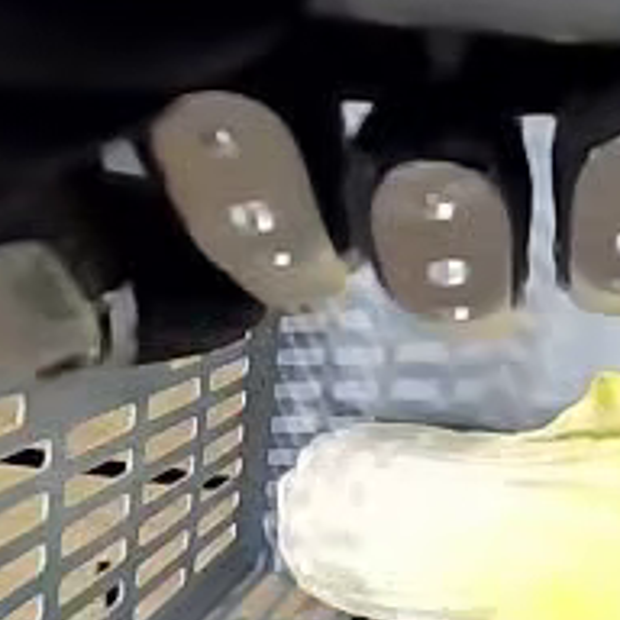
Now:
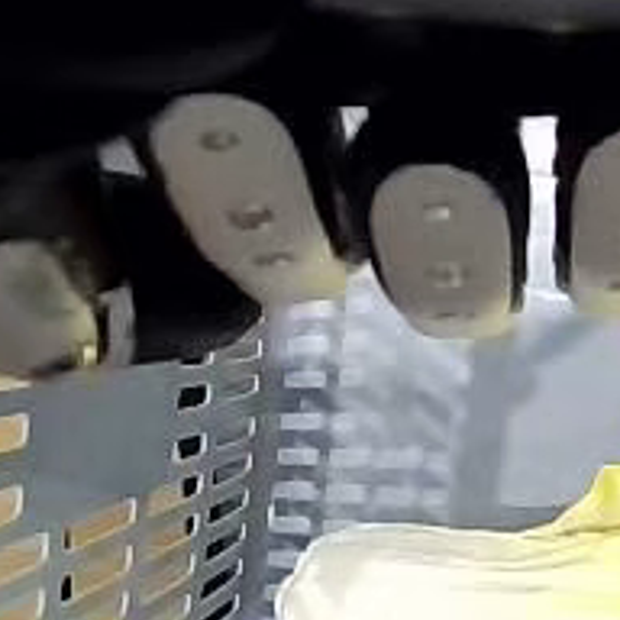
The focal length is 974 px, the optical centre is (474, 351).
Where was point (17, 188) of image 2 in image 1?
on the gripper
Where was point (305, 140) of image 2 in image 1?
on the gripper
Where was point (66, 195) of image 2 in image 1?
on the gripper
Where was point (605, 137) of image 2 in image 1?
on the gripper
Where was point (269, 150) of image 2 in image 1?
on the gripper
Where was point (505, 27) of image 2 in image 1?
on the gripper
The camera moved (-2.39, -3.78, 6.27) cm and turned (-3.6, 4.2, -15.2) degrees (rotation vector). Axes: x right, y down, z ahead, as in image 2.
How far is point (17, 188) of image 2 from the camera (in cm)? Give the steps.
Same point in image 1: it moves with the camera, so can't triangulate
Estimated depth ≈ 6.8 cm
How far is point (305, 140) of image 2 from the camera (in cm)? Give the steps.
Same point in image 1: it moves with the camera, so can't triangulate
Estimated depth ≈ 7.3 cm
